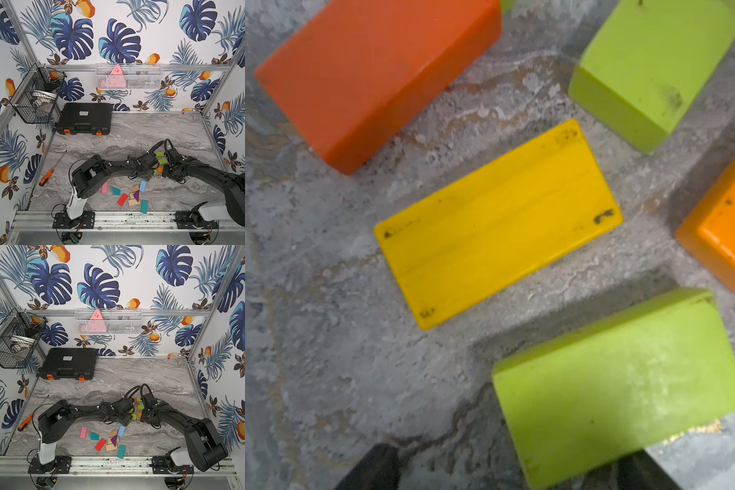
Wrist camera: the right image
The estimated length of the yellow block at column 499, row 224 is 57 mm.
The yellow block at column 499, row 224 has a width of 28 mm.
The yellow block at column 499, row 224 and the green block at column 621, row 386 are 49 mm apart.
